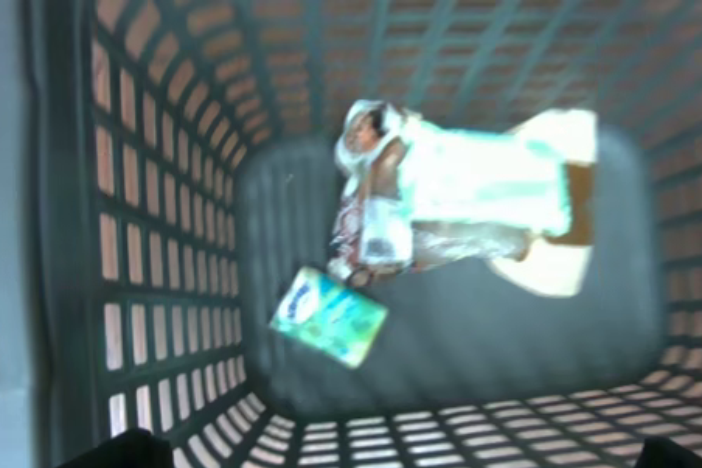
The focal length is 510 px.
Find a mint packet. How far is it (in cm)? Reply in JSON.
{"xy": [328, 317], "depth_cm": 38.1}
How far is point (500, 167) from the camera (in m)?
0.38
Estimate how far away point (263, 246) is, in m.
0.41
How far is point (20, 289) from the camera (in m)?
0.15
